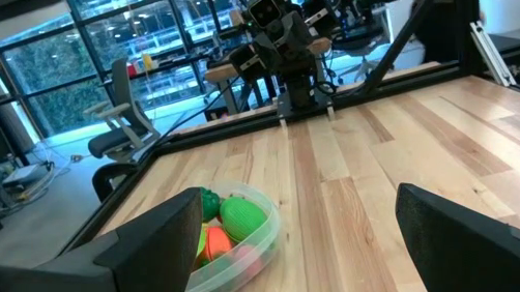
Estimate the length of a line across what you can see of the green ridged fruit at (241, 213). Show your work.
Physical span ≈ 4.1 cm
Edge pixels: (225, 228), (253, 204)
Span in pixels = √((253 - 225)² + (228 - 204)²) = 37 px
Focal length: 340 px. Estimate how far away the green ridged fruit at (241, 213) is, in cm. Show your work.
Depth = focal length · physical span / span in pixels = 340 · 4.1 / 37 = 37.7 cm
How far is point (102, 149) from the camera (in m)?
2.89
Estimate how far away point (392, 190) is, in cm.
41.6
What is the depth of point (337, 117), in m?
0.70
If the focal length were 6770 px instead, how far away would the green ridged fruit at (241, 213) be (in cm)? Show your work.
Depth = focal length · physical span / span in pixels = 6770 · 4.1 / 37 = 750.2 cm
